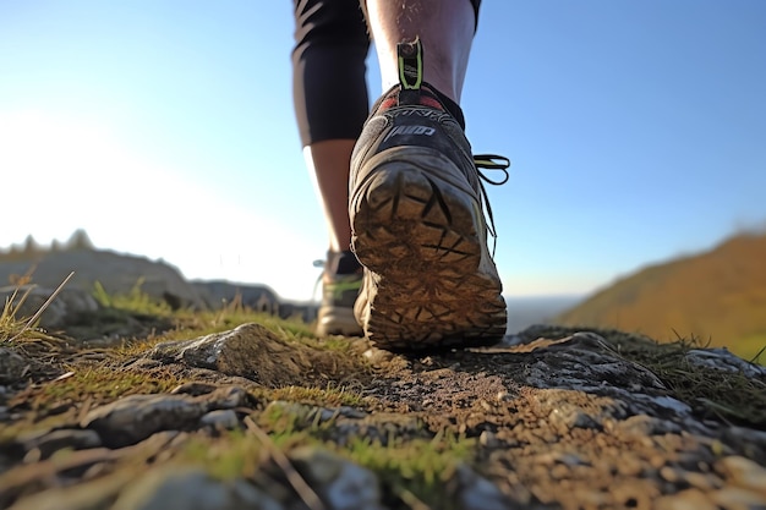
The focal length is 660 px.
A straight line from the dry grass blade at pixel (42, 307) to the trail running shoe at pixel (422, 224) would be 32.8 centimetres long.
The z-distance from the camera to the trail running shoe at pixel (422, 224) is 51.9 centimetres.
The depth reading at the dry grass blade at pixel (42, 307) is 55.7 centimetres.
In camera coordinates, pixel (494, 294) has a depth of 59.3 centimetres.
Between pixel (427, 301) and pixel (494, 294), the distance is 6.1 centimetres.
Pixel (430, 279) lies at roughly 57.3 centimetres from the camera.
